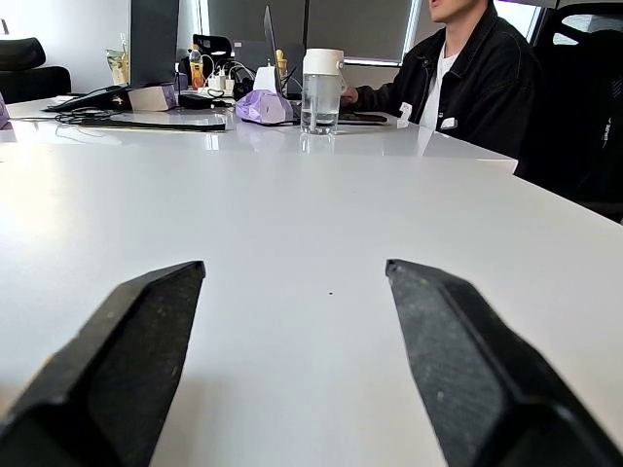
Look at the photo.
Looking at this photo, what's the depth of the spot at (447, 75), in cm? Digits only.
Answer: 82.6
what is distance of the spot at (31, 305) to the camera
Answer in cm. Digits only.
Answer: 15.1
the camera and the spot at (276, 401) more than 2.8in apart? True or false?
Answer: True.
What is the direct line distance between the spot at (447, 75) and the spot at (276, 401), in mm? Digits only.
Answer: 985
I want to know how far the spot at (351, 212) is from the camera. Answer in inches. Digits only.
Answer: 11.3
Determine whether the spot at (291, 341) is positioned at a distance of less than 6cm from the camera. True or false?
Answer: False.
